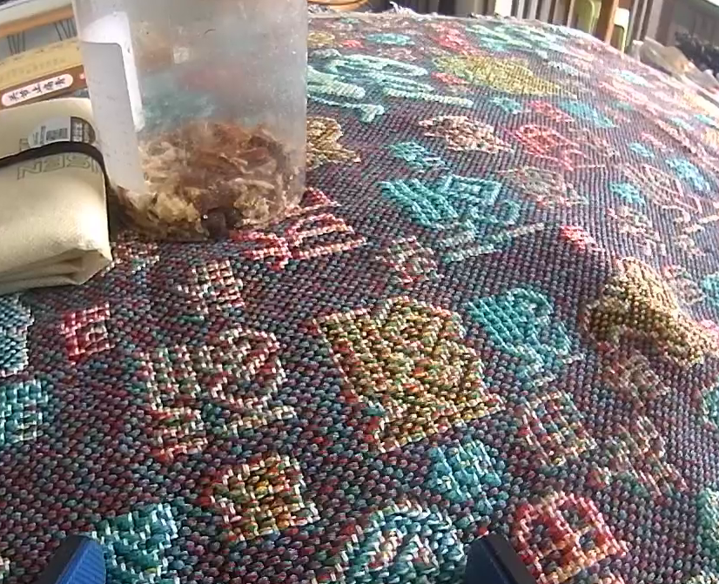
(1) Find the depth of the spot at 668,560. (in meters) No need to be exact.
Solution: About 0.11 m.
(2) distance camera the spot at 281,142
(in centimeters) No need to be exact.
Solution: 20 cm or so.
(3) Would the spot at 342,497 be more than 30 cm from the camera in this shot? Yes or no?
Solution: No.
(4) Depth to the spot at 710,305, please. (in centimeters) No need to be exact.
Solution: It's roughly 21 cm from the lens.
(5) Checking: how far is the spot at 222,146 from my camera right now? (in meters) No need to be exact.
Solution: Its depth is about 0.19 m.
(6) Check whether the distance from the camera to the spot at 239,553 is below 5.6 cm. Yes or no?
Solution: No.
